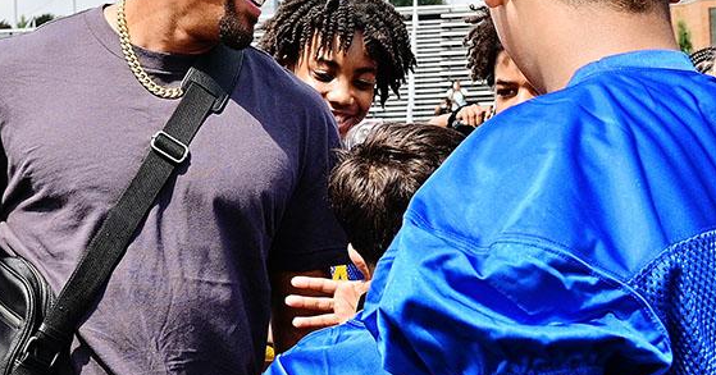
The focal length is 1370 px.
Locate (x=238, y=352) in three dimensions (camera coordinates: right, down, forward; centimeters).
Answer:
(-22, 30, 248)

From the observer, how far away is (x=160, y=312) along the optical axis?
2403 millimetres

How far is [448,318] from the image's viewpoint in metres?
1.20

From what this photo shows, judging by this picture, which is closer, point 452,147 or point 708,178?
point 708,178

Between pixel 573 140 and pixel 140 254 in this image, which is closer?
pixel 573 140

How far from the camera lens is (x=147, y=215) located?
241 centimetres

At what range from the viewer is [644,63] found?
4.55 ft

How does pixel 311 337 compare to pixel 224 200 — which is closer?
pixel 311 337

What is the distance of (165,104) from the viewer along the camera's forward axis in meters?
2.50

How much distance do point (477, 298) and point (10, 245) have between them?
1517 mm

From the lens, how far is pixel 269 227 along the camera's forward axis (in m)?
2.54

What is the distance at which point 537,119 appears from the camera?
1.28 m

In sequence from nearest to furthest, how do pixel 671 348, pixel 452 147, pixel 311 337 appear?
pixel 671 348 → pixel 311 337 → pixel 452 147

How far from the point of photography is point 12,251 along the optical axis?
8.25 ft

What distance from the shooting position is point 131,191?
2.40m

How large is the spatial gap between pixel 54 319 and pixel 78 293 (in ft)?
0.20

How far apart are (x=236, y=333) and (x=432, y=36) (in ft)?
75.0

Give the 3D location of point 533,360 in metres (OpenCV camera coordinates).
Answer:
(0.15, 0.15, 1.18)

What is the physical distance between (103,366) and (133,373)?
0.06m

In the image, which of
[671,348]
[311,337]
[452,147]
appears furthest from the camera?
[452,147]

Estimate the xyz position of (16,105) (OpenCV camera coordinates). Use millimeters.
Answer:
(-623, -149, 2481)

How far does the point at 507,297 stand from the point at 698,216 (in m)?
0.21

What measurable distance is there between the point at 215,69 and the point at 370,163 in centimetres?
41
